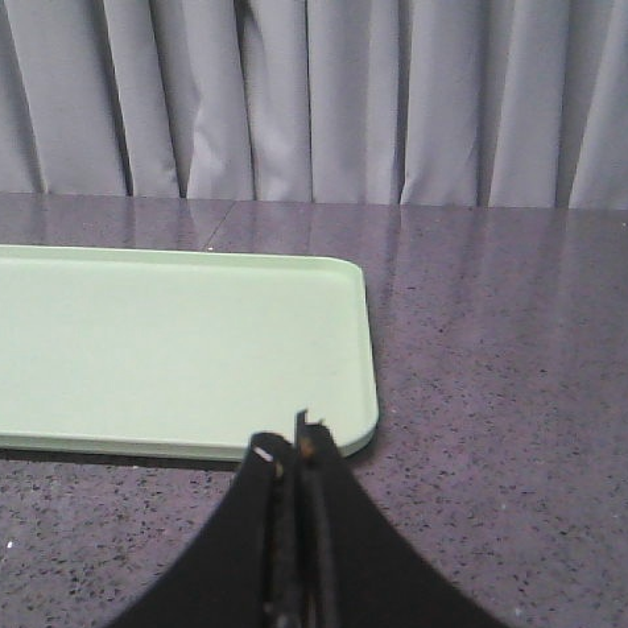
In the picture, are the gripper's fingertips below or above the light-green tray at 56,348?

Below

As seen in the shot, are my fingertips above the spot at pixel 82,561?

Yes

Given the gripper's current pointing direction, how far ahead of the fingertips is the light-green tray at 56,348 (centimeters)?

25 centimeters

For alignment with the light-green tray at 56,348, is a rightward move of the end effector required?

No

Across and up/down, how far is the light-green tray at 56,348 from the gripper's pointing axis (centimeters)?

Left 14 centimeters, down 9 centimeters

